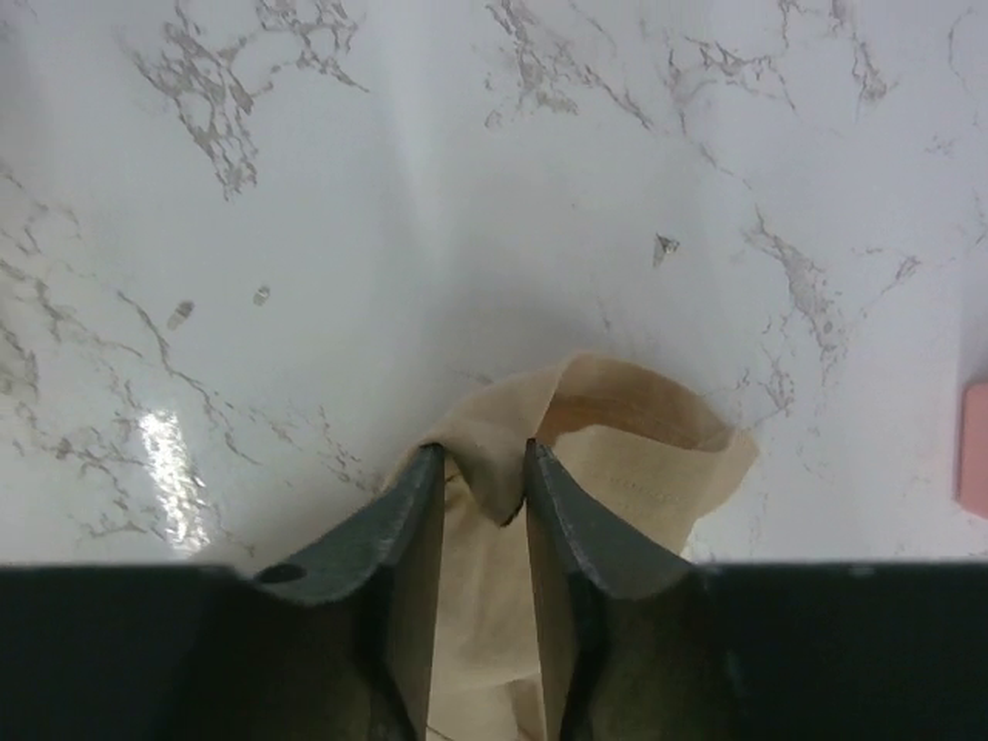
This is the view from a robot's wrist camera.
Operator: Forward gap along the approach axis between gripper tips and the tan cloth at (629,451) in millimeters?
Robot: 27 mm.
Operator: Please report the distance between the lens and the small pink block. Report lengths in millimeters.
Robot: 262 mm.
Operator: Compute the lateral displacement of the tan cloth from the center of the fingertips. Report lengths in millimeters.
Robot: Right: 47 mm.
